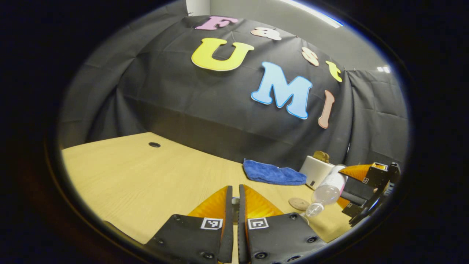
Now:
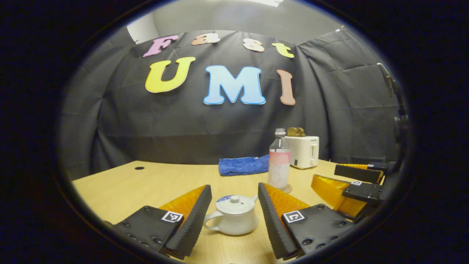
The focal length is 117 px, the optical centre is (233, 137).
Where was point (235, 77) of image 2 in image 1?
[288, 82]
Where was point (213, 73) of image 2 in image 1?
[268, 70]
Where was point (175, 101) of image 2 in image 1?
[219, 84]
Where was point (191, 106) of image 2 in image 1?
[235, 95]
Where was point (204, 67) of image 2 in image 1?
[260, 61]
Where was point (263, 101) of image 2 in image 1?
[305, 116]
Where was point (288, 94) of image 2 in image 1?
[325, 117]
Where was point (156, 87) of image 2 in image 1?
[204, 62]
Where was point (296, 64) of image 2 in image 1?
[340, 89]
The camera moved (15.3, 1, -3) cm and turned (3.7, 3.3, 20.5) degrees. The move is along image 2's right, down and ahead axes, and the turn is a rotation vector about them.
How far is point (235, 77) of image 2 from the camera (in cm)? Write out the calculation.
Match in image 1: (288, 82)
Lens distortion: too large to triangulate
Depth by eye ≈ 70.7 cm
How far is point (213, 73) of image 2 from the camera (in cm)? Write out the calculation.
Match in image 1: (268, 70)
Lens distortion: too large to triangulate
Depth by eye ≈ 68.0 cm
